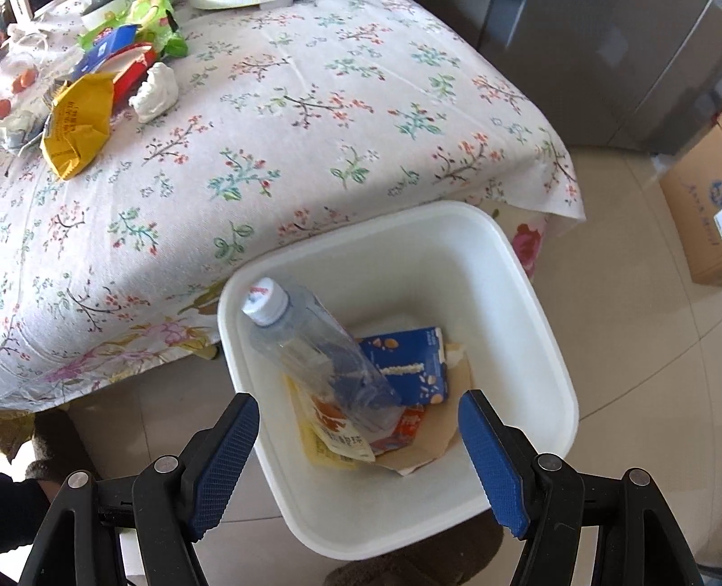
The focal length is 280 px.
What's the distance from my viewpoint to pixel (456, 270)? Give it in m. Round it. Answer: 0.29
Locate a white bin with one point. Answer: (533, 315)
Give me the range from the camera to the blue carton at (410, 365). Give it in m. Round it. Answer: 0.37
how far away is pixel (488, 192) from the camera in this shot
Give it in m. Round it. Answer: 0.24
